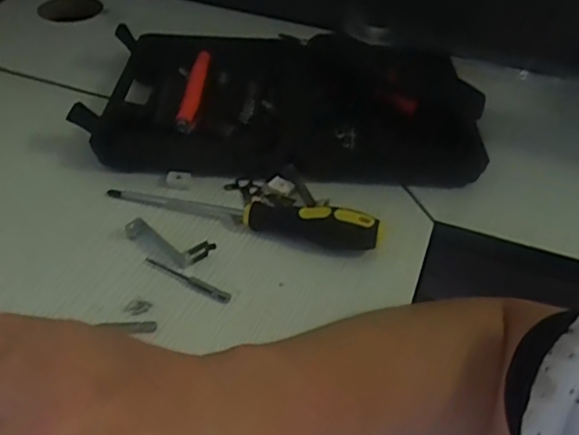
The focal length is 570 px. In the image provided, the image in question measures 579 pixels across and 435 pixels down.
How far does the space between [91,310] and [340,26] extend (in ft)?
1.610

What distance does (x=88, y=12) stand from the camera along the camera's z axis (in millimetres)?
737

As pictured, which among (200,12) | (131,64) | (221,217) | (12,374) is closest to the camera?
(12,374)

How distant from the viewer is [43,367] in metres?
0.160

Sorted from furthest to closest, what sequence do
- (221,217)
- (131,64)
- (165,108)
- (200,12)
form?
(200,12), (131,64), (165,108), (221,217)

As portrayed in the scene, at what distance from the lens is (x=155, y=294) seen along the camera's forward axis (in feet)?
1.288

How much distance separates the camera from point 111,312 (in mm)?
387

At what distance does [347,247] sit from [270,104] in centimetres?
20.0

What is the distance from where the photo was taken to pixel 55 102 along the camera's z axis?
556 millimetres

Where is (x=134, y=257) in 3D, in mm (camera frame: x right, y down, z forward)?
(-115, 29, 420)

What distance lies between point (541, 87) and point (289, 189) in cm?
32.7

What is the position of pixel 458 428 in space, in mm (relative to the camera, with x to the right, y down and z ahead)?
(88, 110, 295)

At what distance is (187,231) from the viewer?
17.67 inches

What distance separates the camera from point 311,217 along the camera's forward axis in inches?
16.69

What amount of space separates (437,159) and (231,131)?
0.186m

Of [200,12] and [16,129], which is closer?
[16,129]

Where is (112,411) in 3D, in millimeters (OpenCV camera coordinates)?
(-50, 55, 159)

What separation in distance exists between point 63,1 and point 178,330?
0.564 metres

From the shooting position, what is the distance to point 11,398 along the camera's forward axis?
0.501ft

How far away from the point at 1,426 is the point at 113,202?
32.8cm

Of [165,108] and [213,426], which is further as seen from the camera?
[165,108]

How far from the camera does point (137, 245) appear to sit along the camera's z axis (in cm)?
42.6

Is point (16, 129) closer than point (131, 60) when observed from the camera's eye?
Yes
